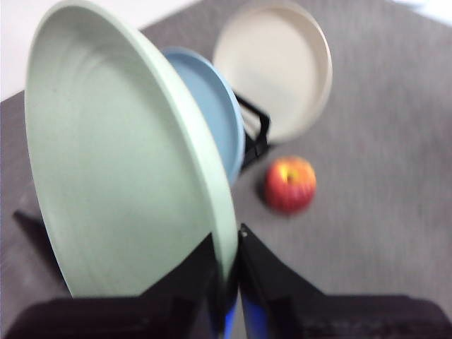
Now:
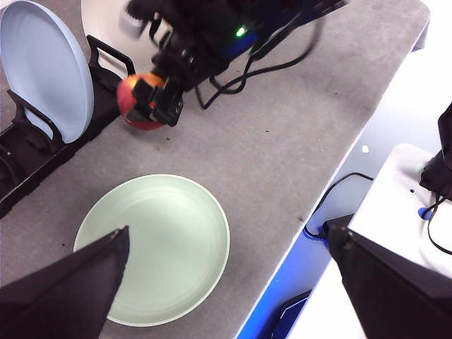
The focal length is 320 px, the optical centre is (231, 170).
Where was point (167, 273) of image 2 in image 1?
out of view
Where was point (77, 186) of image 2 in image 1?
hidden
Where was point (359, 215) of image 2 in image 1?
out of view
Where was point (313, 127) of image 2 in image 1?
out of view
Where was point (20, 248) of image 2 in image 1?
hidden
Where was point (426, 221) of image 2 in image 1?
out of view
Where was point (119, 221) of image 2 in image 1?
hidden
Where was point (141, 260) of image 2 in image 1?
out of view
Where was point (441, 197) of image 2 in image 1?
out of view
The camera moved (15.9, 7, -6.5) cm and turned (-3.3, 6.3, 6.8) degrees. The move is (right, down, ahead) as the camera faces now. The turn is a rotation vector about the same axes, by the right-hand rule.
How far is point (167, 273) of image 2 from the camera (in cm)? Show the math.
Same point in image 1: out of view, so can't triangulate
Estimated depth ~ 42.2 cm
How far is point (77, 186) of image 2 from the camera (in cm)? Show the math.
Same point in image 1: hidden, so can't triangulate
Estimated depth ~ 49.6 cm
